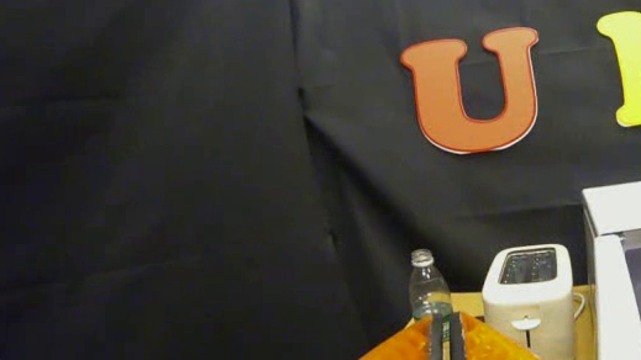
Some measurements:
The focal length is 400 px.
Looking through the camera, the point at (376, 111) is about 87 cm away.
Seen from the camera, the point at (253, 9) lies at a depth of 83 cm.
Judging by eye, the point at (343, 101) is 88 cm from the camera.
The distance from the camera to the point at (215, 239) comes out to 79 cm.
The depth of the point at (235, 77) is 82 cm.
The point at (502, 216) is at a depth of 79 cm.
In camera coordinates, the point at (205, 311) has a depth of 76 cm.
